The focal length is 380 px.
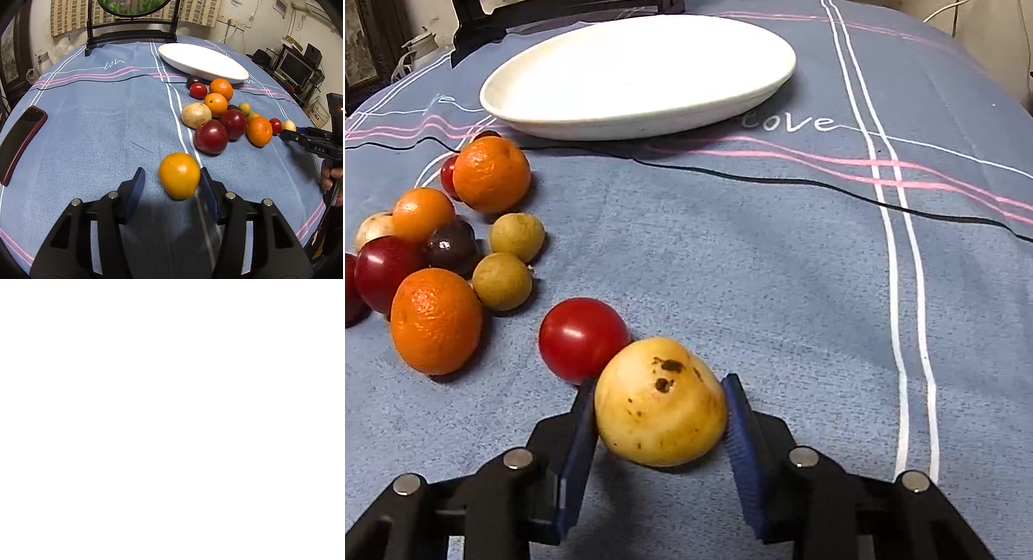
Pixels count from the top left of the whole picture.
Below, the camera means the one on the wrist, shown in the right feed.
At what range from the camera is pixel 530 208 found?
20.1cm

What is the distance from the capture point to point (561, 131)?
20.5cm

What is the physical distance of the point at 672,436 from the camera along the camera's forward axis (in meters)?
0.095

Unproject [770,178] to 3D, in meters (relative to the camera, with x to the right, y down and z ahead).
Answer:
(0.043, -0.054, 0.196)

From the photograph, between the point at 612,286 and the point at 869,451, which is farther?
the point at 612,286

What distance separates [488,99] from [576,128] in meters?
0.109

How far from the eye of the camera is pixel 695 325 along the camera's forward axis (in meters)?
0.145

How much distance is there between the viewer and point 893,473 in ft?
0.337

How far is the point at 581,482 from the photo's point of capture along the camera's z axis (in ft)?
0.268

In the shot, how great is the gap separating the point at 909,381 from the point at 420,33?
6.350 feet

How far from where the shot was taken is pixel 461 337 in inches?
5.00

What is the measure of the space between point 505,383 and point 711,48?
336mm

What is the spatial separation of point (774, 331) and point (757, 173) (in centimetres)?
9.7

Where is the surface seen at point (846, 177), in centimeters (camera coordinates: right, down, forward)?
(8.6, -5.5, 19.1)

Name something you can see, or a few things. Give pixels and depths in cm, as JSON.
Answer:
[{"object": "white oval plate", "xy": [636, 67], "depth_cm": 30.9}, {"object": "red tomato", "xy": [582, 336], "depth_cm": 12.2}]

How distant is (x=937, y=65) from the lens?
305 millimetres

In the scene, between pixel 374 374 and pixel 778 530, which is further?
pixel 374 374

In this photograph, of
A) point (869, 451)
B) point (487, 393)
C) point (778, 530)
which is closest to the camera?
point (778, 530)
